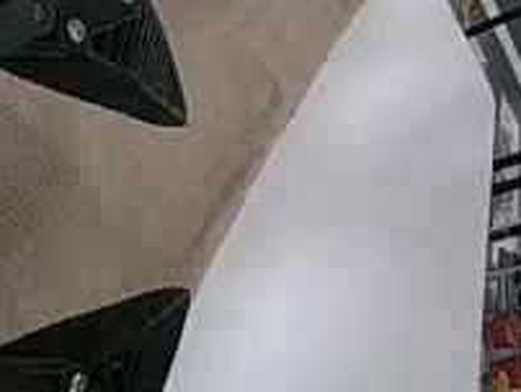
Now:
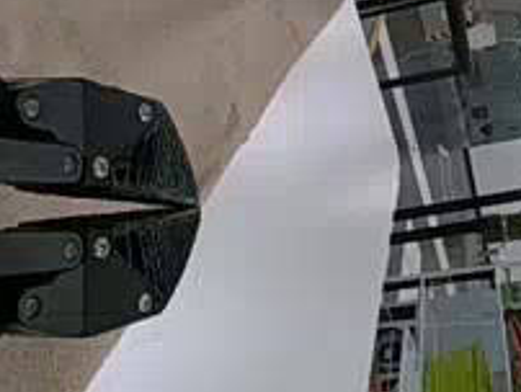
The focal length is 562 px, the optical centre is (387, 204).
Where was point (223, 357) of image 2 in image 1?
[321, 285]
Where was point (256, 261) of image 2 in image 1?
[344, 201]
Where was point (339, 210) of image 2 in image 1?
[428, 150]
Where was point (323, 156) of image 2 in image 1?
[404, 100]
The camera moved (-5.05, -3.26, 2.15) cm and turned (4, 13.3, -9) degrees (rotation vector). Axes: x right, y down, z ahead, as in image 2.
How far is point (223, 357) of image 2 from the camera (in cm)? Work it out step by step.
Same point in image 1: (321, 285)
Lens distortion: small
Without the rotation = (321, 285) rotated by (-4, -13.3, 9) degrees = (165, 309)
Shift in x = 165 - 223 = -58 px
Pixels from centre = 165 - 387 = -222 px
Depth = (focal length × move right - pixels from centre × move ahead) / shift = (562 × (-5.05) - (-222) × 2.15) / (-58) = (-2838.1 - (-477.3)) / (-58) = -2360.8 / (-58) = 40.7 cm
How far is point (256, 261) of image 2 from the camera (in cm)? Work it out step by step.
Same point in image 1: (344, 201)
Lens distortion: small
Without the rotation = (344, 201) rotated by (-4, -13.3, 9) degrees = (206, 223)
Shift in x = 206 - 256 = -50 px
Pixels from centre = 206 - 387 = -181 px
Depth = (focal length × move right - pixels from centre × move ahead) / shift = (562 × (-5.05) - (-181) × 2.15) / (-50) = (-2838.1 - (-389.15)) / (-50) = -2448.95 / (-50) = 49.0 cm
